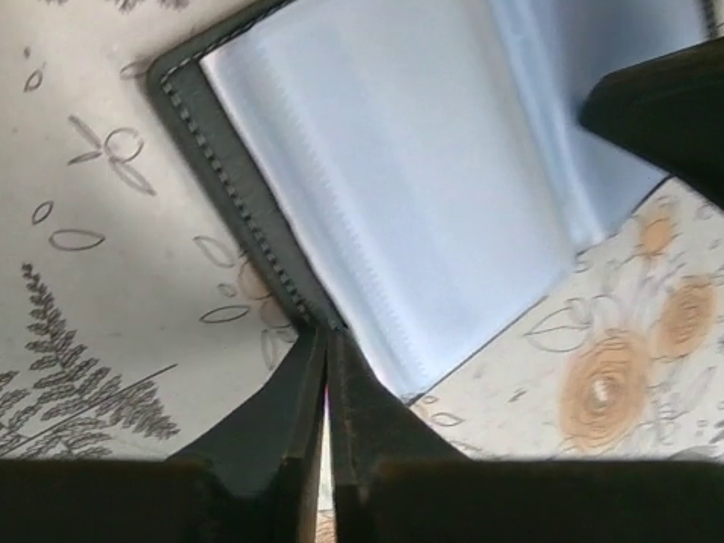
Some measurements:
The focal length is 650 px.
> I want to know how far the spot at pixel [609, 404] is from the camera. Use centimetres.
It's 22.0 centimetres away.
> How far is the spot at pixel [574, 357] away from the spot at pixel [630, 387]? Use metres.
It comes to 0.032 metres.
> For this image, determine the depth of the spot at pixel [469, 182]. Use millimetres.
Close to 165 millimetres.
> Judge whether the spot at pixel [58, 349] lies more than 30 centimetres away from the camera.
no
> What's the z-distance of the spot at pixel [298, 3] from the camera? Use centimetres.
Somewhere near 13.5 centimetres.
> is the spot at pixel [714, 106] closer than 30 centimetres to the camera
yes
